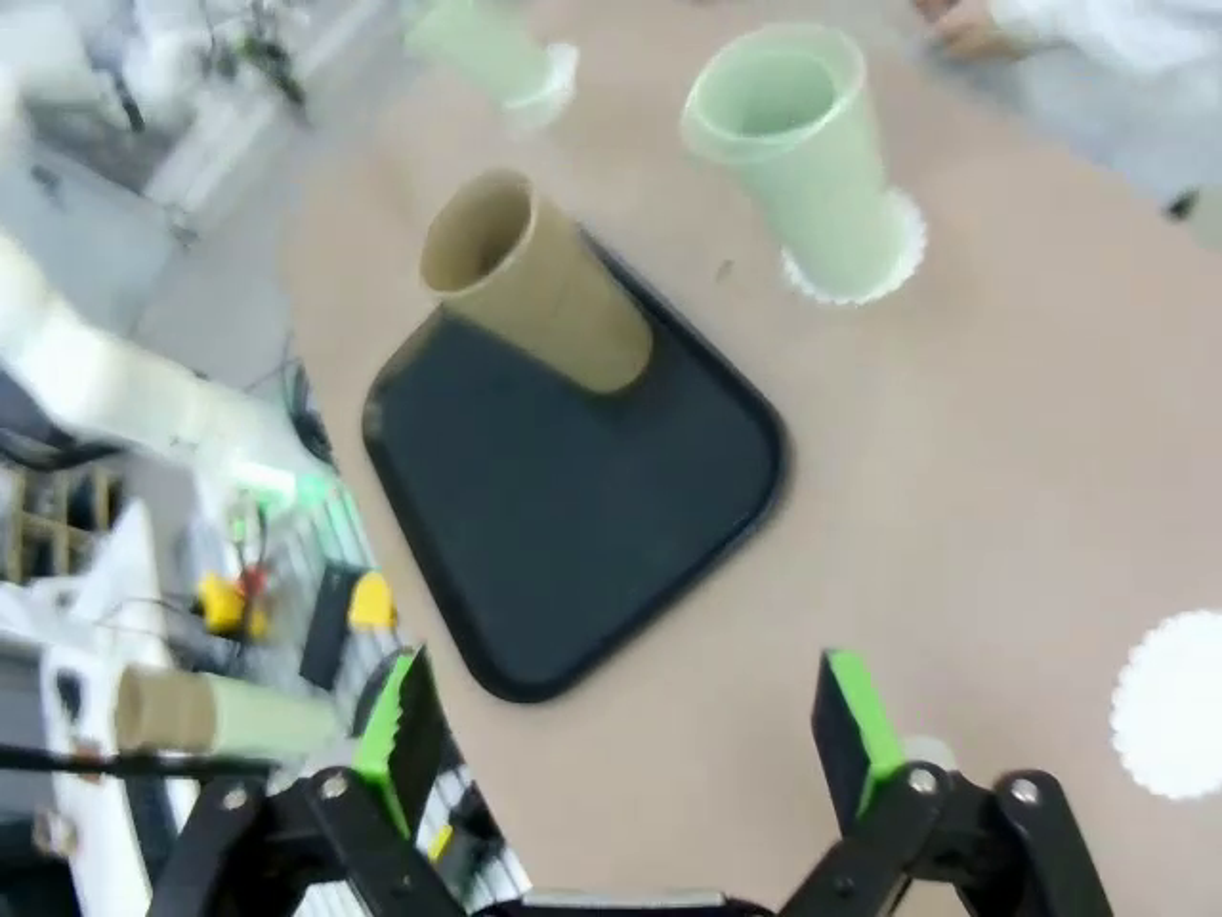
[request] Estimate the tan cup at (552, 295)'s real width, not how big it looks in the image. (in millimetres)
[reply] I'd estimate 73 millimetres.
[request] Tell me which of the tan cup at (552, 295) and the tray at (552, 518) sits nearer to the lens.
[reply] Going with the tan cup.
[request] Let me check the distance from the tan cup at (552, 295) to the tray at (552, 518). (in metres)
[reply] Best guess: 0.161 metres.
